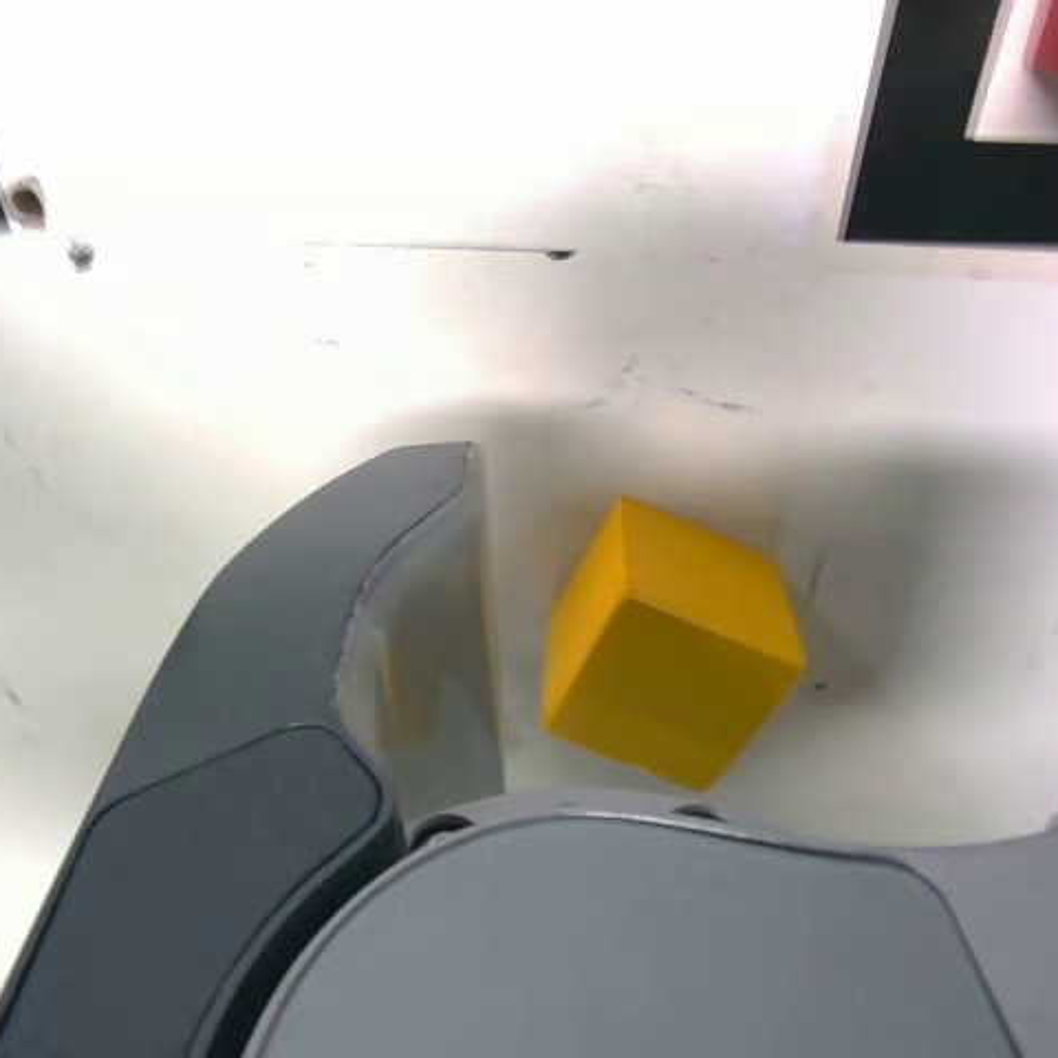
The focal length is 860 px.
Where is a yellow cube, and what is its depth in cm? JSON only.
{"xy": [673, 633], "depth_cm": 16.4}
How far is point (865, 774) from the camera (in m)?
0.229
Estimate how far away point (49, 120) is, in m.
0.169
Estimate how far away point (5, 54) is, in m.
0.163
